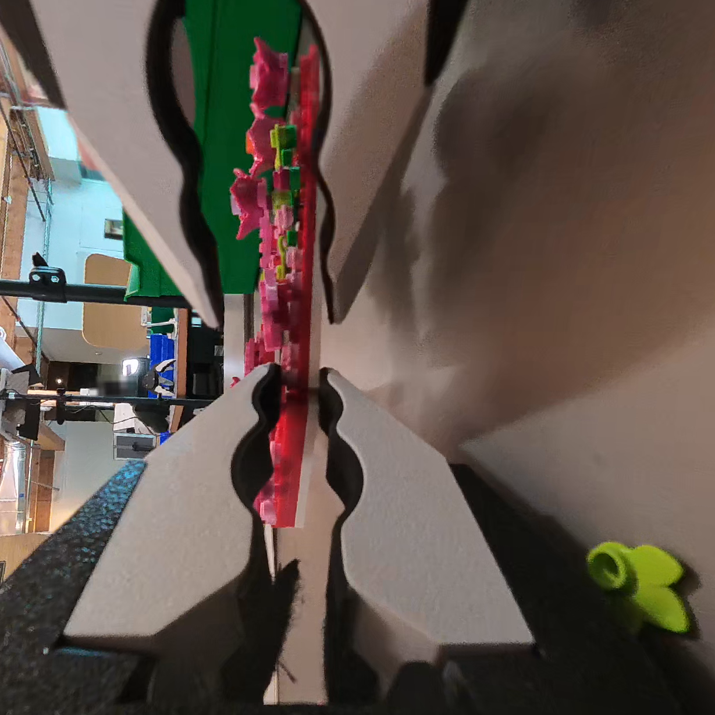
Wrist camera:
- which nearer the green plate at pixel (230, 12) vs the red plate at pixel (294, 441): The red plate.
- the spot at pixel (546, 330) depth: 103 millimeters.
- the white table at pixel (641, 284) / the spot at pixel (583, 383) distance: 19 millimeters.
